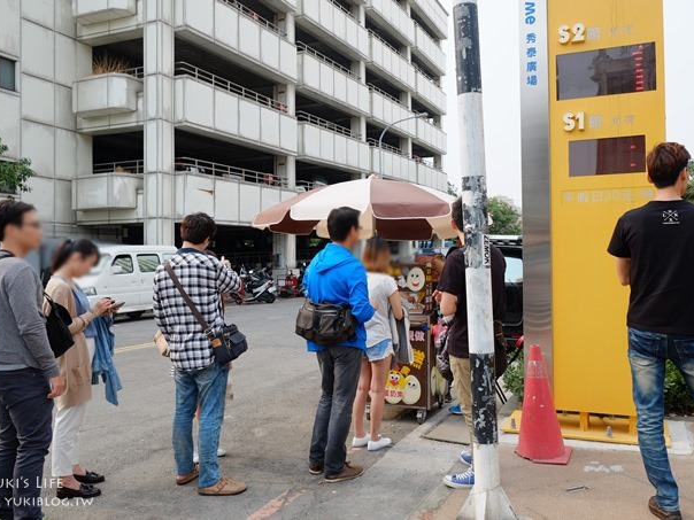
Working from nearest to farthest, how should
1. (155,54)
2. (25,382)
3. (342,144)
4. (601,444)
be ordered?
(25,382) < (601,444) < (155,54) < (342,144)

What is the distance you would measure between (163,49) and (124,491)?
1787 centimetres

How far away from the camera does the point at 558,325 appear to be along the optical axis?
16.0ft

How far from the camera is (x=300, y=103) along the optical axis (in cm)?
2984

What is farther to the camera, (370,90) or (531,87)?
(370,90)

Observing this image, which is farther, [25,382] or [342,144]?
[342,144]

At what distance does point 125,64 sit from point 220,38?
11.7ft

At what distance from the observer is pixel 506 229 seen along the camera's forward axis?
245 ft

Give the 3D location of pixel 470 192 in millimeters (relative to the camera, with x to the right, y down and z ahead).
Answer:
(680, -373, 3254)

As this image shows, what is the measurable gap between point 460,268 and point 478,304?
0.76 m

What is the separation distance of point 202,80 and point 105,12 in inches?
143

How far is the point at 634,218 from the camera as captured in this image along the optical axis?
128 inches

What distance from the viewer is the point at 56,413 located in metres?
4.10

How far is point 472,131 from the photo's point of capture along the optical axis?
10.6 ft

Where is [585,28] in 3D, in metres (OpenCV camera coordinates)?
(1.91, -1.86, 4.71)

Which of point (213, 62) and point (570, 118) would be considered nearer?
point (570, 118)

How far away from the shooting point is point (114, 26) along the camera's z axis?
19007 millimetres

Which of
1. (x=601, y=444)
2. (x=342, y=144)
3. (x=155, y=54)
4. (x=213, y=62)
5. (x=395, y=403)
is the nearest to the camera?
(x=601, y=444)

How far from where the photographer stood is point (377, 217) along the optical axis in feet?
17.4

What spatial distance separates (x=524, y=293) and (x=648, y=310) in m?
1.77

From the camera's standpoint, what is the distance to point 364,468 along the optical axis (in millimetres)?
4502

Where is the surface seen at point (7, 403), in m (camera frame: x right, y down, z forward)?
(-1.80, 0.76, 3.19)

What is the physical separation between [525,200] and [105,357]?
3.48 metres
